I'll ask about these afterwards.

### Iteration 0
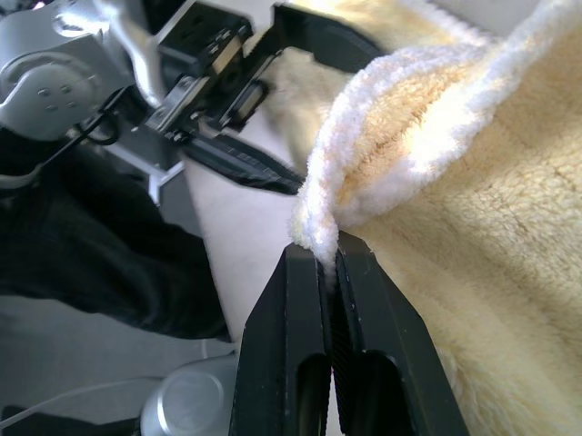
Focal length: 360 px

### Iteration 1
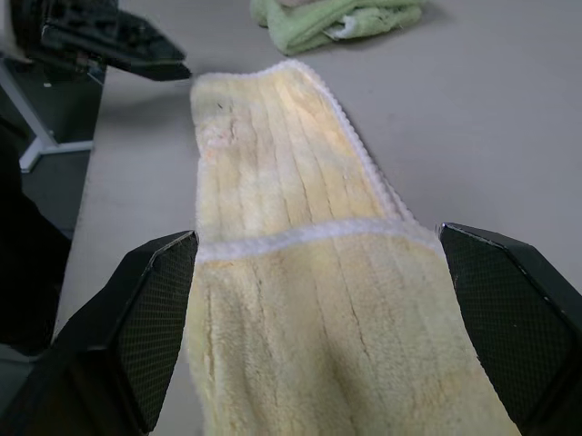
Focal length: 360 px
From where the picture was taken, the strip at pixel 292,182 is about 8.7in away.
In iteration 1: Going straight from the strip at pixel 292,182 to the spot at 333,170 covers 1.1in.
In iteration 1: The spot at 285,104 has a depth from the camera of 11.0in.
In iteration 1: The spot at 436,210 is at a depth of 8.0in.
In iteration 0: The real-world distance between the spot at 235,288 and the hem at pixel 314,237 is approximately 5.6in.
